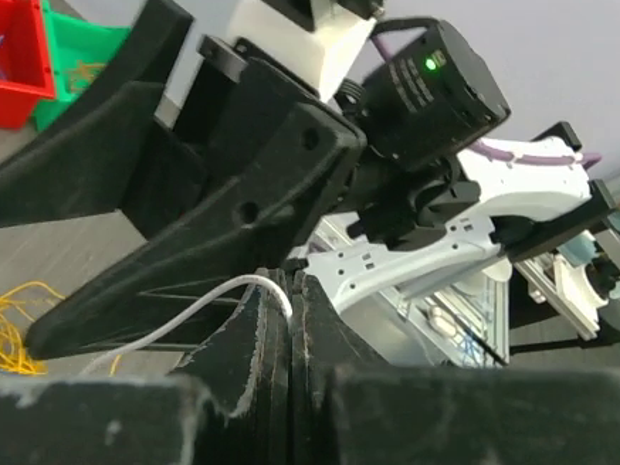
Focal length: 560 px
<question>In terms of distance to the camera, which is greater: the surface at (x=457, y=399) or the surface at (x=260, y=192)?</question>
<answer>the surface at (x=260, y=192)</answer>
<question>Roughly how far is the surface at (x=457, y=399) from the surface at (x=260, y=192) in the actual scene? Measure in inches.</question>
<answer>about 6.3 inches</answer>
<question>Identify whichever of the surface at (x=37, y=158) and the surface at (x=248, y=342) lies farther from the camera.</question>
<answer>the surface at (x=37, y=158)</answer>
